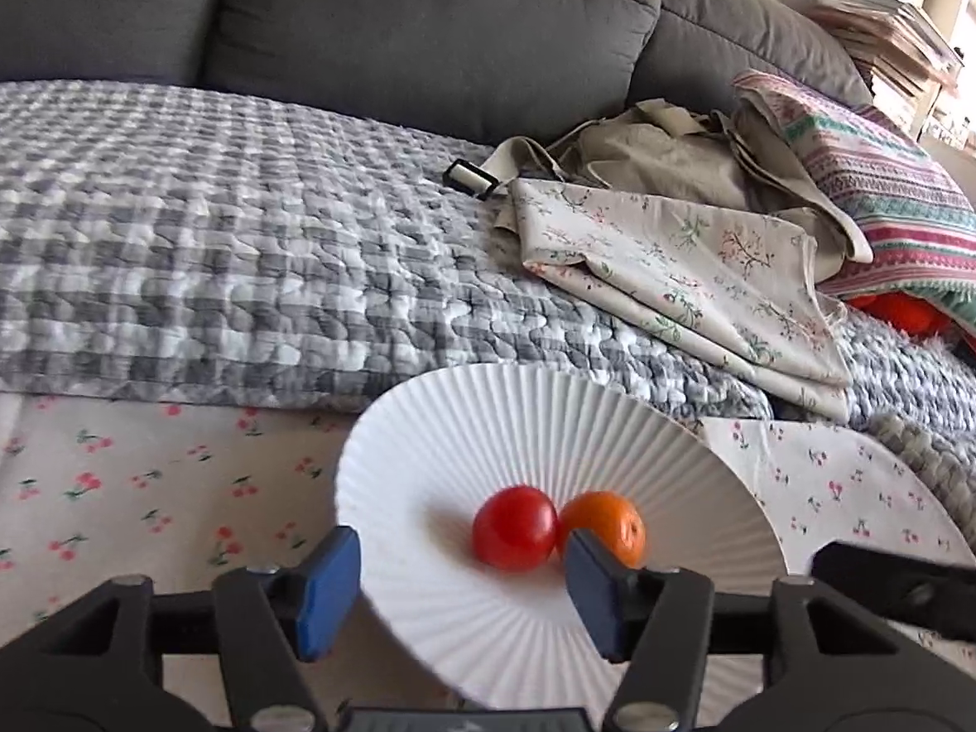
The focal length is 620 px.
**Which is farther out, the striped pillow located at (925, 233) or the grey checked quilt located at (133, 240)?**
Looks like the striped pillow.

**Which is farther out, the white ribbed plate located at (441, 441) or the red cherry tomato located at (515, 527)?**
Looks like the white ribbed plate.

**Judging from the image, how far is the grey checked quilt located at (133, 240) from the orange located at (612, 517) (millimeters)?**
290 millimeters or so.

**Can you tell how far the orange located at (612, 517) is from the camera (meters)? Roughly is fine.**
Its depth is about 0.26 meters.

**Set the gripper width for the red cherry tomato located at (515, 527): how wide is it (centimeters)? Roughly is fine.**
4 centimeters wide.

